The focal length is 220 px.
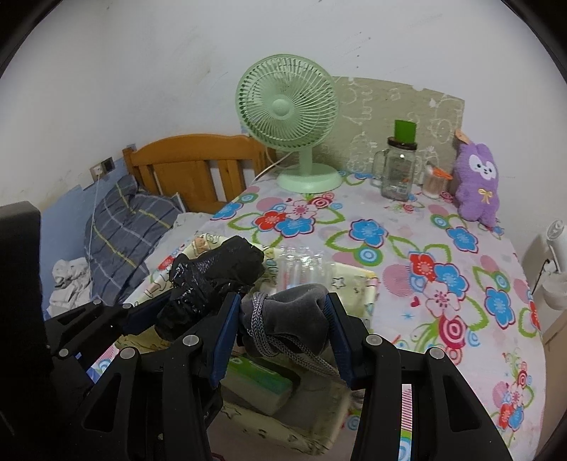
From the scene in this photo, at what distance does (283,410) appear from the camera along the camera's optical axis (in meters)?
0.167

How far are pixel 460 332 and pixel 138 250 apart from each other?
96.9 centimetres

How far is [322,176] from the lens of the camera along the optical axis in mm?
532

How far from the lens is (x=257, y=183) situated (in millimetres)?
581

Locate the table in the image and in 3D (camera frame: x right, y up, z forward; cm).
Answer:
(461, 319), at (25.0, -10.7, 21.3)

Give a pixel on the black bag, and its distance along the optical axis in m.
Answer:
(213, 277), 0.149 m

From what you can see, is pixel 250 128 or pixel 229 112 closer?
pixel 250 128

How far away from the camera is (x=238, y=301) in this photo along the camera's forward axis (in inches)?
4.45

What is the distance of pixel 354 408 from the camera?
0.165 m

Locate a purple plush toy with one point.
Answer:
(478,181)

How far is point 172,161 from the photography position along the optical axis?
849 millimetres

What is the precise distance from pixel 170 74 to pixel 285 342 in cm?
98.3

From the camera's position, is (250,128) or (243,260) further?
(250,128)

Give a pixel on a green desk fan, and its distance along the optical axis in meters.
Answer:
(287,110), 0.358 meters

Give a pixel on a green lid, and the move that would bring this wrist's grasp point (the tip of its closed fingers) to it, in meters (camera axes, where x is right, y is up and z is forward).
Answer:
(405, 131), offset (0.265, 0.276, 0.240)

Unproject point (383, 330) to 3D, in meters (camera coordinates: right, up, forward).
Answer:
(0.124, -0.106, 0.231)

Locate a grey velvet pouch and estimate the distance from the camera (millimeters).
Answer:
(291, 319), 98 millimeters

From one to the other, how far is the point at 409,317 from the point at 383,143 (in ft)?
1.585

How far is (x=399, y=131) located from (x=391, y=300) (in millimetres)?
354

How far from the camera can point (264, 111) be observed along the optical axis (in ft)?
1.235

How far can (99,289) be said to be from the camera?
63.8 cm

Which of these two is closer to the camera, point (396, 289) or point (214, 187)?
point (396, 289)

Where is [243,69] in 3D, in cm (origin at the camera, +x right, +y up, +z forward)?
(-12.1, 54.5, 51.9)
